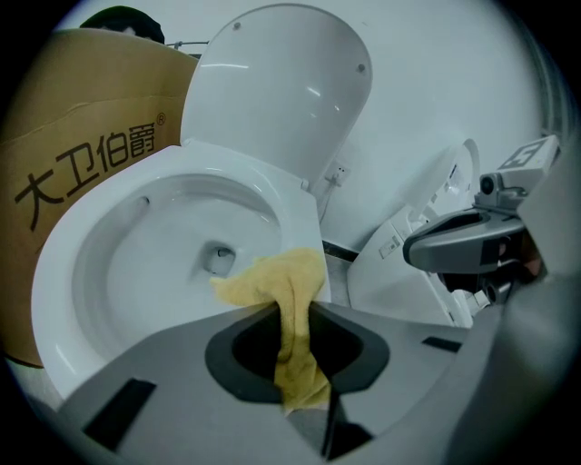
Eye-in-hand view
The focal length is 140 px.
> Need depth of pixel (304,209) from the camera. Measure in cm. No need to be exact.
25 centimeters
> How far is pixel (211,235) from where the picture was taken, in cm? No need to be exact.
33 centimeters
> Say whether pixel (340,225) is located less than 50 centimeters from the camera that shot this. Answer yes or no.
no
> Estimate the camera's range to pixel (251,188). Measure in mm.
242 millimeters
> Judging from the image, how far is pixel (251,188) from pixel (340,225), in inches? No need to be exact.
23 inches
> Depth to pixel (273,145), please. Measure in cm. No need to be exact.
26 centimeters
